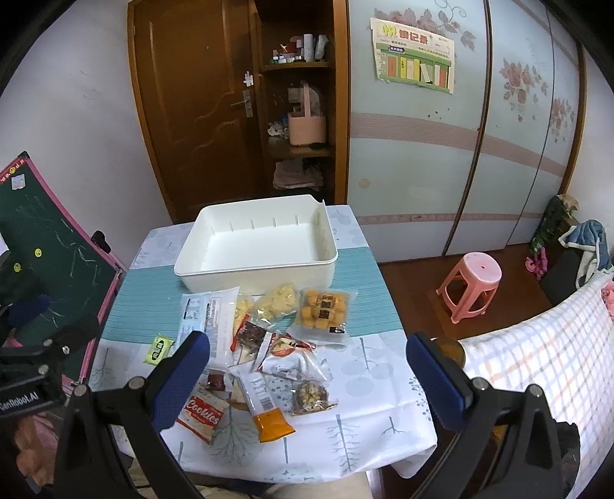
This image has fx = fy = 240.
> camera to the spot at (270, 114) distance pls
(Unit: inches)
Approximately 50.7 inches.
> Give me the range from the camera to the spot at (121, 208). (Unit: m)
Maybe 1.081 metres.
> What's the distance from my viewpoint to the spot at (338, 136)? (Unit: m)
0.861 metres.
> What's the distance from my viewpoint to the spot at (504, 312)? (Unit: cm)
110.2 centimetres, roughly.
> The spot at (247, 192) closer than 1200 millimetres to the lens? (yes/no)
No.
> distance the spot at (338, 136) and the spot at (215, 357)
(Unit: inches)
Roughly 35.4 inches in a straight line.
